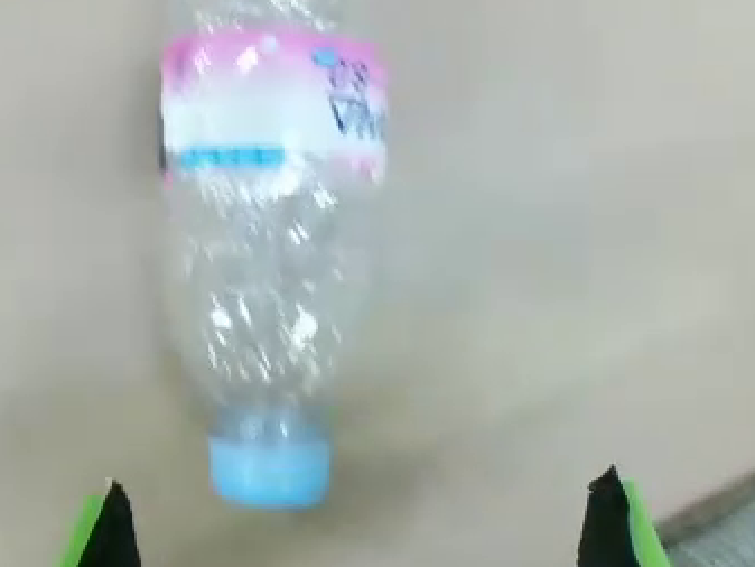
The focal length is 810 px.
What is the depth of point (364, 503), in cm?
24.3
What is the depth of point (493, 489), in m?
0.248
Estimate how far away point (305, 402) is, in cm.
21.1
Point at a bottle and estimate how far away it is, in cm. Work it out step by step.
Location: (261, 191)
Opposite edges: (160, 164), (386, 173)
Size in pixels = √((386 - 160)² + (173 - 164)²) = 226 px
Actual size ≈ 5.5 cm
Depth = focal length × actual size / size in pixels = 810 × 5.5 / 226 = 19.7 cm
